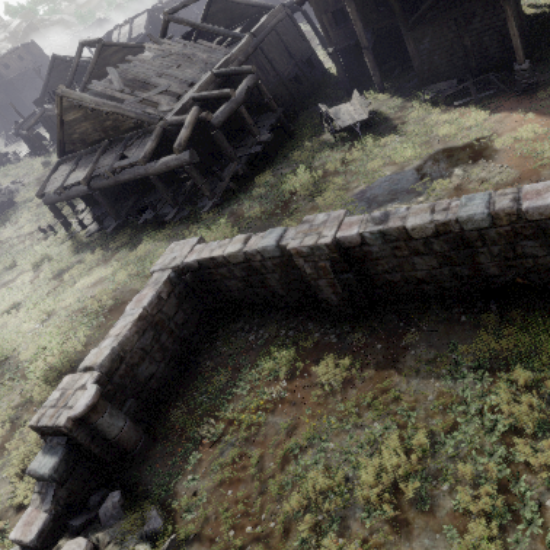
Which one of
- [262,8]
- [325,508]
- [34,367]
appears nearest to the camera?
[325,508]

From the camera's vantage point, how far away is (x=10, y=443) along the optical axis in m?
14.6

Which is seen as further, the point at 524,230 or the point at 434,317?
the point at 434,317

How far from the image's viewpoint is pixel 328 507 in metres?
8.63

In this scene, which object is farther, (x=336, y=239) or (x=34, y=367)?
(x=34, y=367)

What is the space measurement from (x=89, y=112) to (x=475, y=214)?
2017 centimetres

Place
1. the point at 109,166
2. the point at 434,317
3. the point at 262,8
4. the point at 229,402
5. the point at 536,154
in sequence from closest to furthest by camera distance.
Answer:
the point at 434,317, the point at 229,402, the point at 536,154, the point at 109,166, the point at 262,8

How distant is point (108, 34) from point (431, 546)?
6313 centimetres

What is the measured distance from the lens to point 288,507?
8.93 meters

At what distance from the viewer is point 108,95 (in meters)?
23.4

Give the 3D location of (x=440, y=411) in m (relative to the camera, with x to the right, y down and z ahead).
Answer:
(3.22, 2.57, 9.02)

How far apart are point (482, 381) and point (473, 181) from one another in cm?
779

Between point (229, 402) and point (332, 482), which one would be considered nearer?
point (332, 482)

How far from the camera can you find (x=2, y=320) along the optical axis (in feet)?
71.6

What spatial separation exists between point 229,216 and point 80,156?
11.4m

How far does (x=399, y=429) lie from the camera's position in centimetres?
883

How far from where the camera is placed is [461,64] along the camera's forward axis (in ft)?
68.8

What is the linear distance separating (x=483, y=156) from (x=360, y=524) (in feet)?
40.2

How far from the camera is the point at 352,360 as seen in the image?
36.2 feet

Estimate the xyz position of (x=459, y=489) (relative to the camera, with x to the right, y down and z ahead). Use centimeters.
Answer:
(300, 340, 764)

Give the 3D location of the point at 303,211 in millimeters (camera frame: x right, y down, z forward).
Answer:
(1165, -2524, 17818)

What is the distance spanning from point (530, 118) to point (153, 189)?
61.8 feet

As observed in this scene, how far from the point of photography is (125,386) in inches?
489
